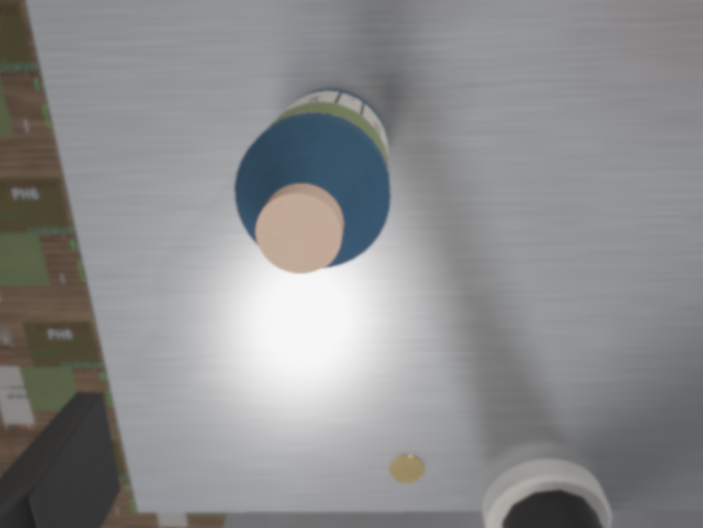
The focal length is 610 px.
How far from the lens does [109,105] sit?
0.354 m

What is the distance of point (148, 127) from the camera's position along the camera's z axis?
14.08 inches

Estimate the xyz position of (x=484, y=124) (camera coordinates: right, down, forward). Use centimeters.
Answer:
(7.7, -8.0, 34.9)

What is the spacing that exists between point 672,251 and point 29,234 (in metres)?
1.213

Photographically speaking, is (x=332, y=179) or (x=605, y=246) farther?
(x=605, y=246)

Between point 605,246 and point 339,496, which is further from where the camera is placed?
point 339,496

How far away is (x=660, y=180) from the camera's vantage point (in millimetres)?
356

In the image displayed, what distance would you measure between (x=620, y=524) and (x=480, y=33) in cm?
65.1

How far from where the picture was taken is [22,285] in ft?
4.204

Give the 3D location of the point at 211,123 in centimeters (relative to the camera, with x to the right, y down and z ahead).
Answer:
(-8.1, -8.2, 35.5)

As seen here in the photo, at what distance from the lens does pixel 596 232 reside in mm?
370

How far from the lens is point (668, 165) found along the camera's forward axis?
0.353 metres

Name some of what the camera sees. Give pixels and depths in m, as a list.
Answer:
- bottle [316,181]: 0.225 m
- coin [407,469]: 0.441 m

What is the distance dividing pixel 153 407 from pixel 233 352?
0.076m

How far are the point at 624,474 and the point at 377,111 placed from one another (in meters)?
0.316

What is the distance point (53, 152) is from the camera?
3.842ft

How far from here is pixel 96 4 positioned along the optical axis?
33.4cm
